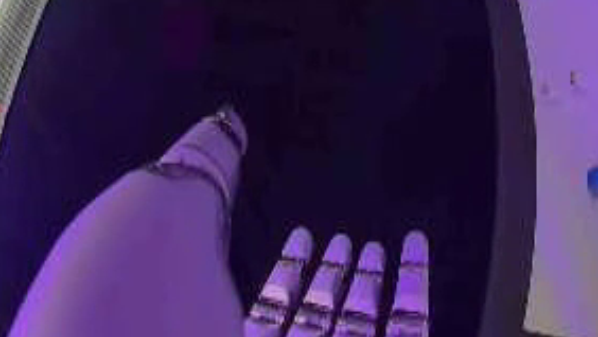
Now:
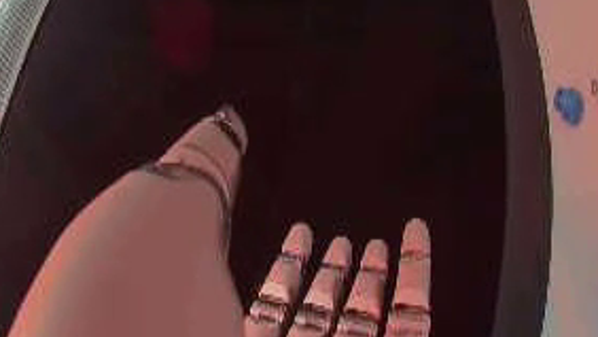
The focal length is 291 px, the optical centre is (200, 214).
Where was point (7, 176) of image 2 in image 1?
[13, 171]
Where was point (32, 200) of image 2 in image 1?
[39, 193]
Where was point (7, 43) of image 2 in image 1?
[9, 39]
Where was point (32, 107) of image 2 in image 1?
[37, 101]
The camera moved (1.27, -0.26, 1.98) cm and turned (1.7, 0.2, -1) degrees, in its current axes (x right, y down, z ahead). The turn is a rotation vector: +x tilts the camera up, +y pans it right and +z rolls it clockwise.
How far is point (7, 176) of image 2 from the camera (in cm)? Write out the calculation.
Same point in image 1: (13, 171)
Lens distortion: too large to triangulate
Depth ≈ 93.2 cm
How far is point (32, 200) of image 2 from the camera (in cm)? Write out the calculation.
Same point in image 1: (39, 193)
Lens distortion: too large to triangulate
Depth ≈ 83.3 cm
